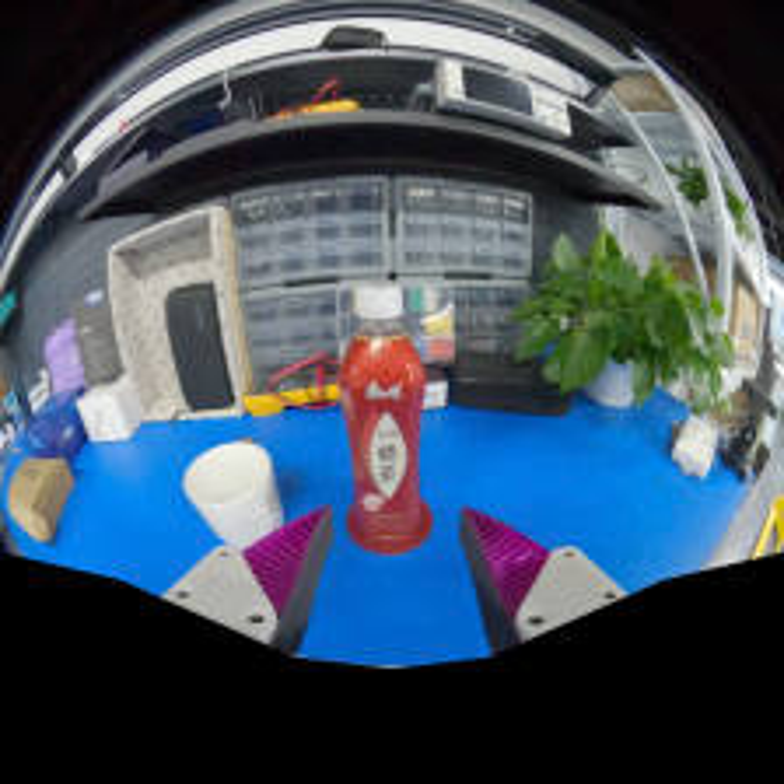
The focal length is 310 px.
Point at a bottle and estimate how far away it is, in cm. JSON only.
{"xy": [383, 376], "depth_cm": 19.6}
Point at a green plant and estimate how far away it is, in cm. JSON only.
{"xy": [607, 299], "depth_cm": 39.4}
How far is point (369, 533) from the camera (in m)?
0.27
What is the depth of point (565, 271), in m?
0.41
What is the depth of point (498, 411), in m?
0.48
